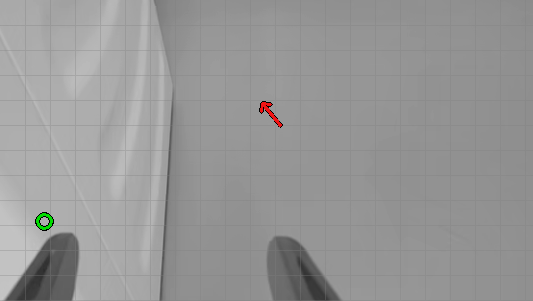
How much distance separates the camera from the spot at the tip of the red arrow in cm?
Around 63.4 centimeters
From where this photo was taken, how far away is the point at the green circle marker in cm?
Around 20.5 centimeters
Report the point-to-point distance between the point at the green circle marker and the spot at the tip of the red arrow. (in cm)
Around 44.8 centimeters
